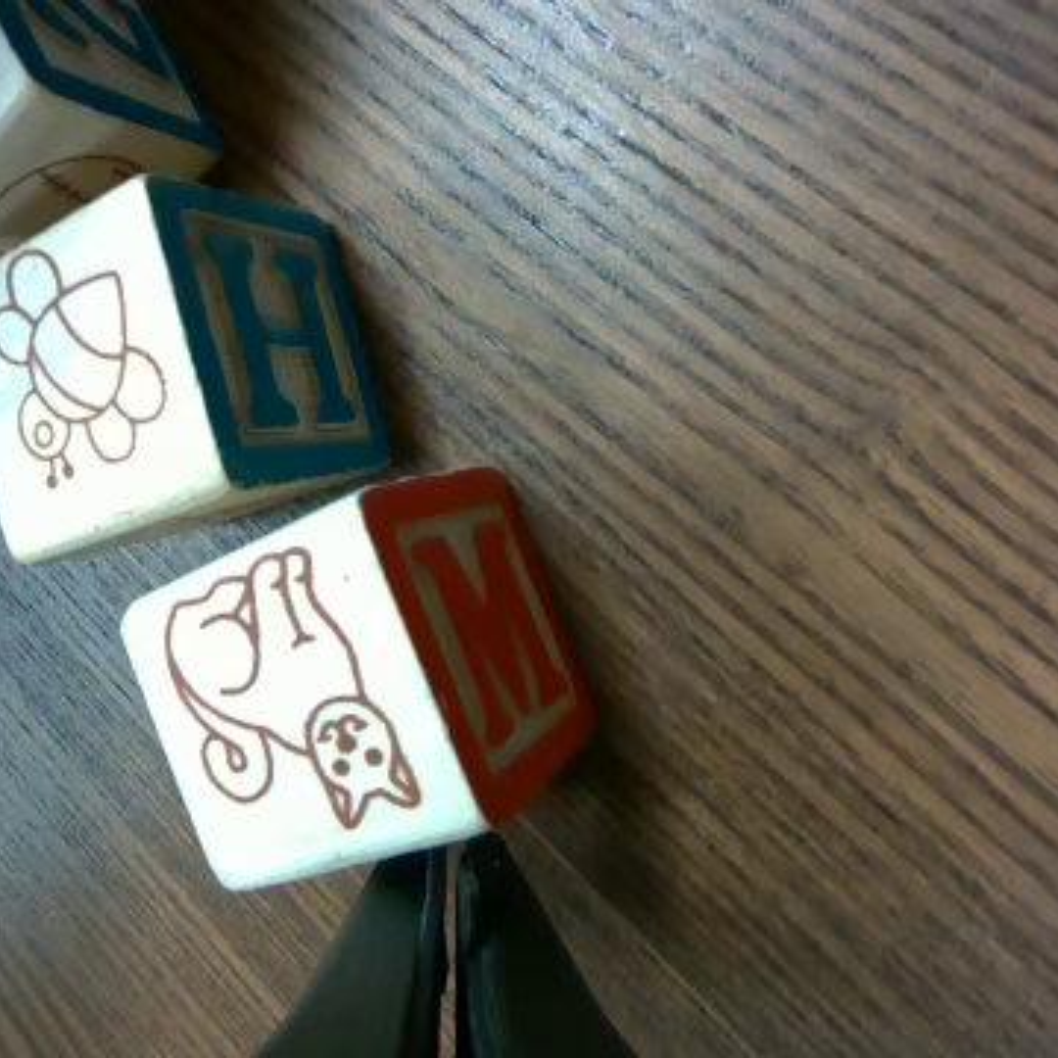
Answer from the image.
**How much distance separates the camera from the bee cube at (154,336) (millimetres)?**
84 millimetres.

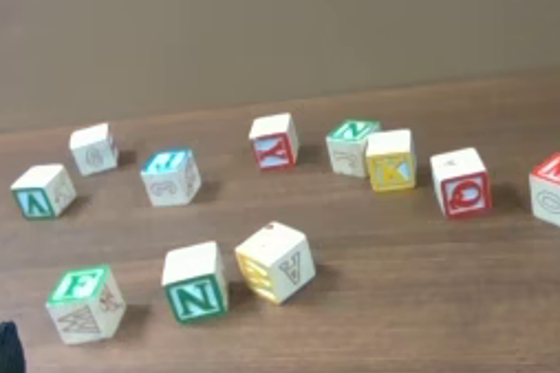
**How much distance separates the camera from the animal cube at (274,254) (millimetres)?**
397 millimetres.

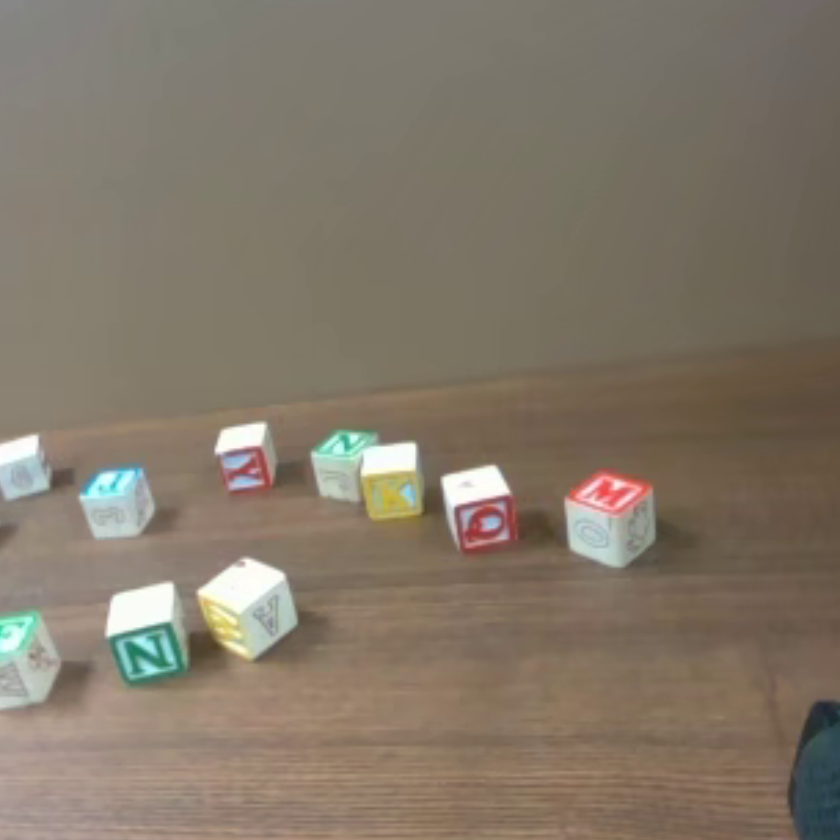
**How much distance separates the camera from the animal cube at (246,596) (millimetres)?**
399 millimetres.

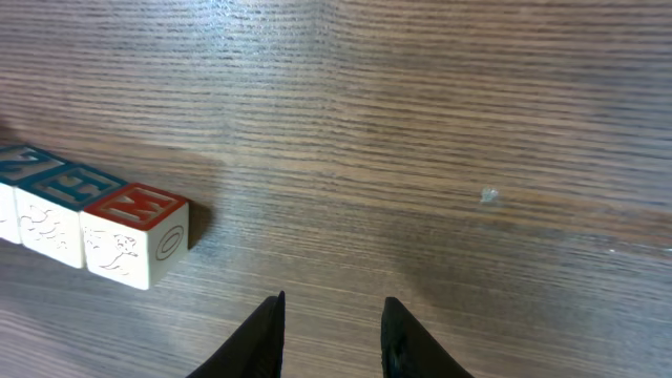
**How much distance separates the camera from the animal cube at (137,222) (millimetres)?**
133 millimetres.

